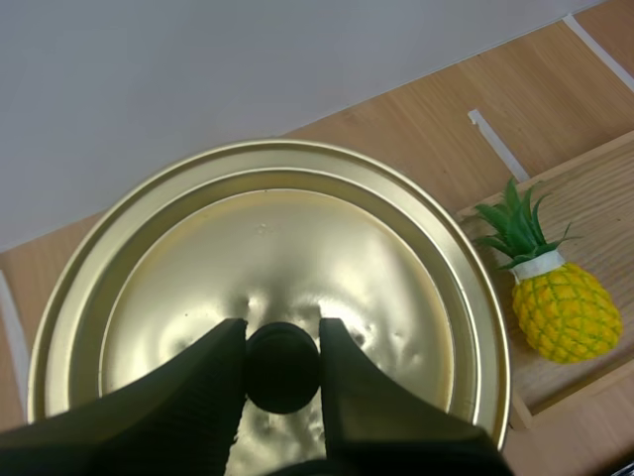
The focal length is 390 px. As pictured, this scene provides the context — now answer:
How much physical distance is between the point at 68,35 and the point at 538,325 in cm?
33.4

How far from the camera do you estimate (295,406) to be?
0.375 feet

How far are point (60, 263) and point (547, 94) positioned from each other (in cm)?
48.3

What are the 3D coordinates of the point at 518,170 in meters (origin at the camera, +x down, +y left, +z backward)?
(-0.062, -0.180, -0.354)

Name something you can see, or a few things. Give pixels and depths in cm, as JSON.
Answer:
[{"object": "lid", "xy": [297, 228], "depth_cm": 15.8}]

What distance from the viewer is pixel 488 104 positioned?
1.248 ft

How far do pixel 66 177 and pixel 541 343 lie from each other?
36.7 centimetres

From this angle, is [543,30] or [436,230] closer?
[436,230]

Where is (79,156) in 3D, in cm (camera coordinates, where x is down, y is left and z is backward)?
(-6.0, 18.0, -28.1)

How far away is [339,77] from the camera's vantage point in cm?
33.9

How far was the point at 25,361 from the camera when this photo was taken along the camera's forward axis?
30.0 cm

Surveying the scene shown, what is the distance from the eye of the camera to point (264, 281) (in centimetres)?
15.4

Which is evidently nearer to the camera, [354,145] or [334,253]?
[334,253]

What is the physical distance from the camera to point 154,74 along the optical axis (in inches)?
9.84

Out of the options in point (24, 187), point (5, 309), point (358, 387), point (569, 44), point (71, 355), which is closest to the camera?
point (358, 387)

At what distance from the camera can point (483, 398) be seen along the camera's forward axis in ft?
0.46

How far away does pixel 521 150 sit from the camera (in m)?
0.36

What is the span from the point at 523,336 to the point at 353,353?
9.84 inches
